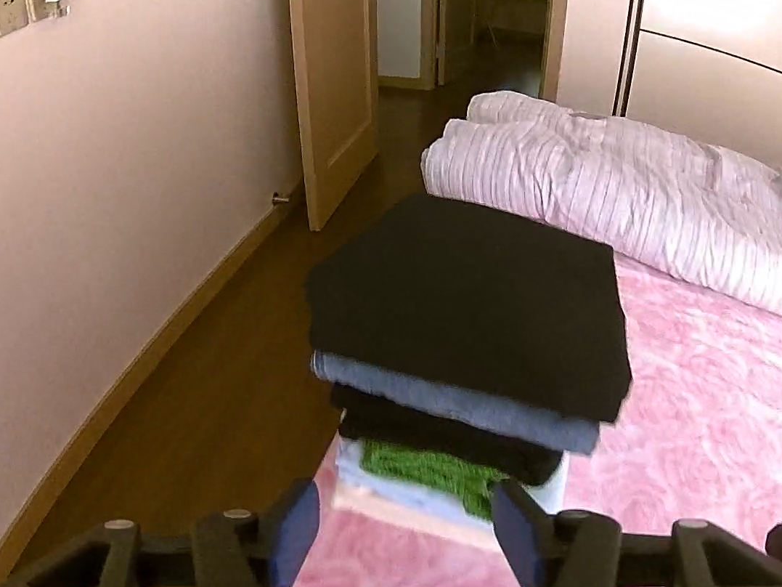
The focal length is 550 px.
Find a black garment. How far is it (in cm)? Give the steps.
Pixel: (487, 300)
Edges: (325, 260), (625, 336)
Span in the image = √((625 − 325)² + (336 − 260)²) = 309 px
Real span ≈ 26.7 cm
Distance = focal length × real span / span in the image = 550 × 26.7 / 309 = 47.5 cm
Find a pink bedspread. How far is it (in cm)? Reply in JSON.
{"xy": [753, 421], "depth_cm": 69.6}
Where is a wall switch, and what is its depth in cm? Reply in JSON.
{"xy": [7, 8], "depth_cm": 66.0}
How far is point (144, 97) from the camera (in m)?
1.14
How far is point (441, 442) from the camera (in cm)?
47.4
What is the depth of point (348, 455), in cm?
51.9
